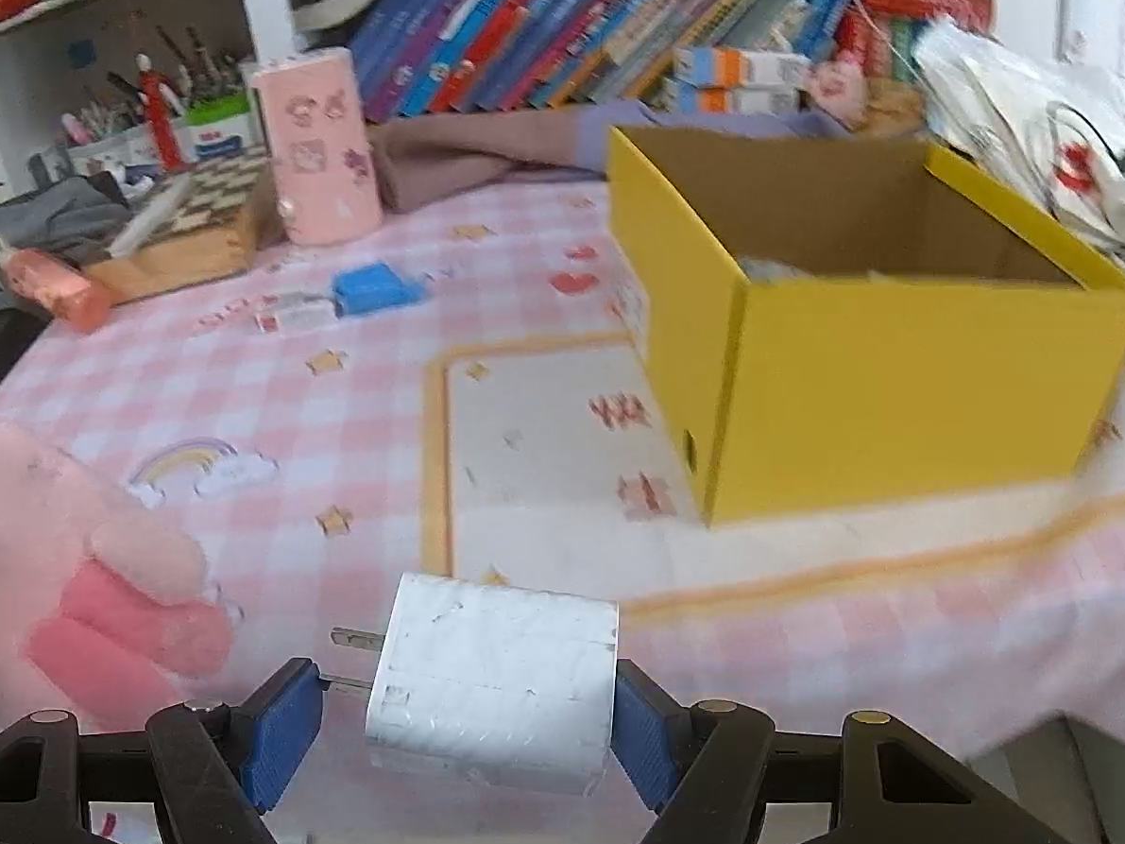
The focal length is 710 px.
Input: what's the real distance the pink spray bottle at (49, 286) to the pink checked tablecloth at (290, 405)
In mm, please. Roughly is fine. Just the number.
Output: 288
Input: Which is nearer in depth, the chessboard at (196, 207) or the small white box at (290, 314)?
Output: small white box
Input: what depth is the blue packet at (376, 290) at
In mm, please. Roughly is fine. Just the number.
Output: 451
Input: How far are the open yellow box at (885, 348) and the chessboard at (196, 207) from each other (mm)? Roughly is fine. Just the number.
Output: 557
